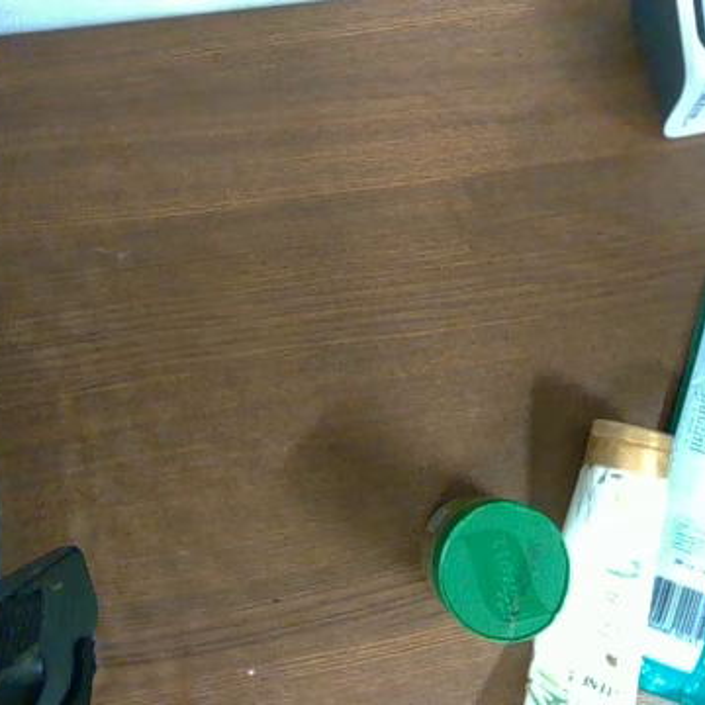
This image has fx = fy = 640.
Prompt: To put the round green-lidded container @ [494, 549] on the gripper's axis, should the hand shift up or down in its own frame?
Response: Down

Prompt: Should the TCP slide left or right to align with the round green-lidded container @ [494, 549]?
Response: Right

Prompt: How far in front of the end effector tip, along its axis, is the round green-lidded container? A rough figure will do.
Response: 0.17 metres

